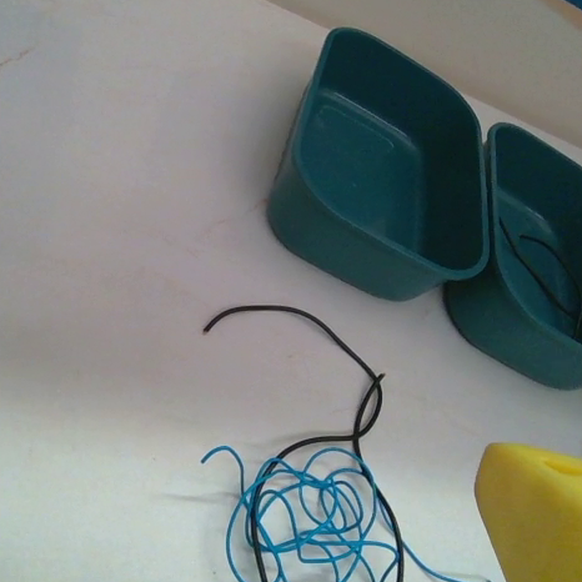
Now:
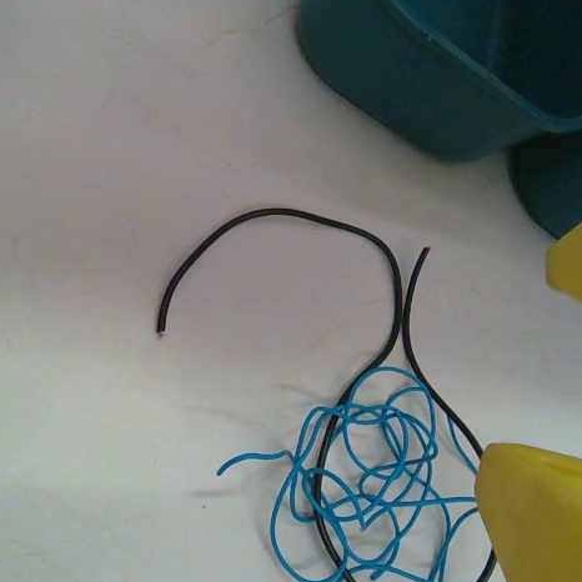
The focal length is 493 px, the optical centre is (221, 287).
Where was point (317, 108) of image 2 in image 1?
[286, 268]
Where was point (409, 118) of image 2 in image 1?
[352, 272]
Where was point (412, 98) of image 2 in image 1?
[351, 260]
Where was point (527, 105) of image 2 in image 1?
[428, 263]
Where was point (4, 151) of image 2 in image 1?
[72, 311]
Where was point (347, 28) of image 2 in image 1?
[300, 218]
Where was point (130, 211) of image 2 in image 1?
[155, 348]
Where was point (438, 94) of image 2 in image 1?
[368, 257]
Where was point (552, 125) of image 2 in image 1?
[450, 275]
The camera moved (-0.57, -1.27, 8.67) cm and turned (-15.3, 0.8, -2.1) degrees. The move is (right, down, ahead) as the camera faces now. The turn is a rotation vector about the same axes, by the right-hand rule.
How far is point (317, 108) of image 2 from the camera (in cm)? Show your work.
In image 1: (286, 268)
Lens distortion: small
Without the rotation = (286, 268) rotated by (15.3, -0.8, 2.1) degrees = (285, 134)
Disparity in x = 285 - 317 = -32 px
Pixels from centre = 285 - 221 = 64 px
Depth = (focal length * move right - pixels from centre * move ahead) / disparity = (493 * (-0.57) - 64 * 8.67) / (-32) = (-281.01 - 554.88) / (-32) = -835.89 / (-32) = 26.1 cm
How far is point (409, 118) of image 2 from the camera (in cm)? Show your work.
In image 1: (352, 272)
Lens distortion: small
Without the rotation = (352, 272) rotated by (15.3, -0.8, 2.1) degrees = (353, 141)
Disparity in x = 353 - 409 = -56 px
Pixels from centre = 353 - 221 = 132 px
Depth = (focal length * move right - pixels from centre * move ahead) / disparity = (493 * (-0.57) - 132 * 8.67) / (-56) = (-281.01 - 1144.44) / (-56) = -1425.45 / (-56) = 25.5 cm
